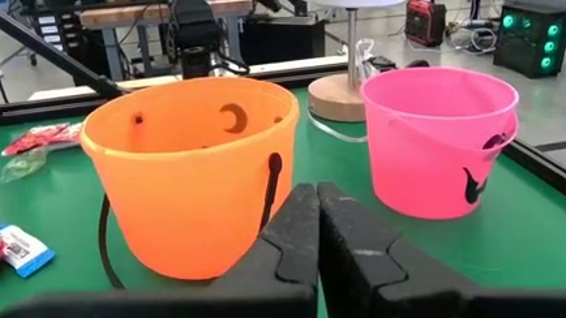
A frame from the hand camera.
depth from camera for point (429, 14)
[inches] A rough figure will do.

Somewhere near 152 in.

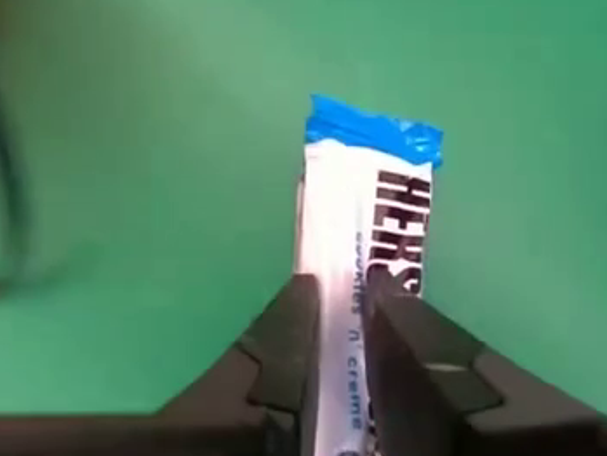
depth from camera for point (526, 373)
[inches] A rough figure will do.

Somewhere near 3 in.

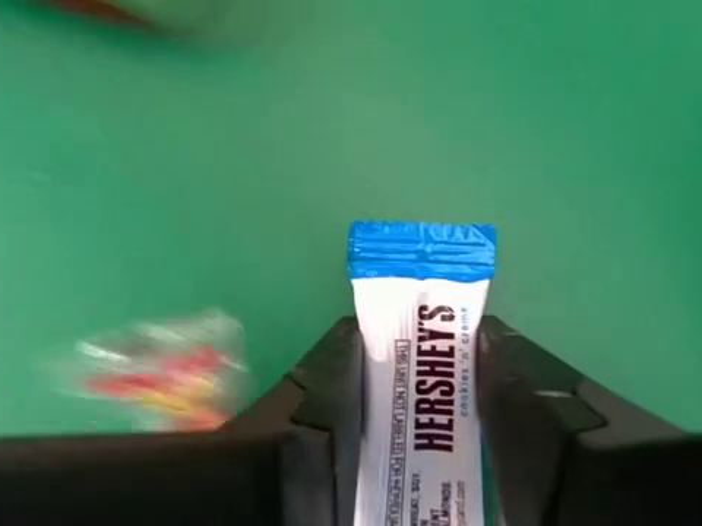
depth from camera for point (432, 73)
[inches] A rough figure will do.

Somewhere near 5 in.

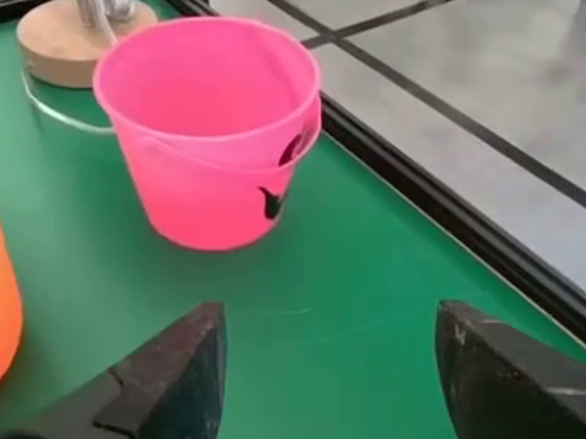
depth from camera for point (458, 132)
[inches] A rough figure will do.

Somewhere near 77 in.

